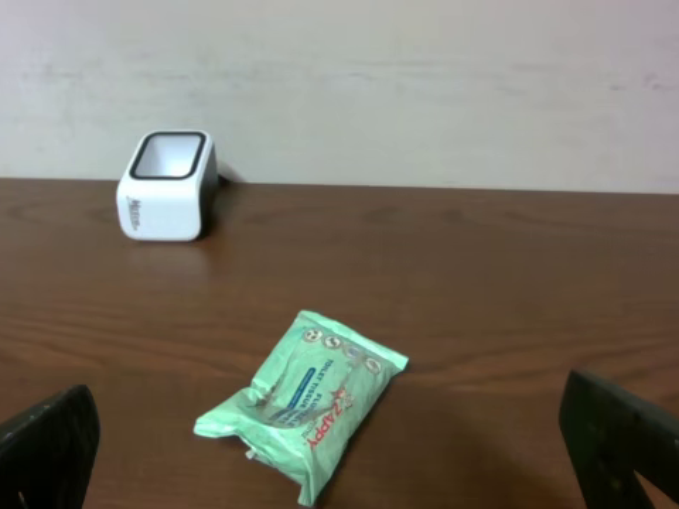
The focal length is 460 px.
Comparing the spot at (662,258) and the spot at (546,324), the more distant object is the spot at (662,258).
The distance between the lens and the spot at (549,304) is 0.40 m.
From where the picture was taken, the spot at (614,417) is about 0.08 m away.
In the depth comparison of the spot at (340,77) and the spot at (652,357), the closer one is the spot at (652,357).
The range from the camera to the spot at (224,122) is 0.58 m.
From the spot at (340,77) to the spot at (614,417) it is 0.53 m.
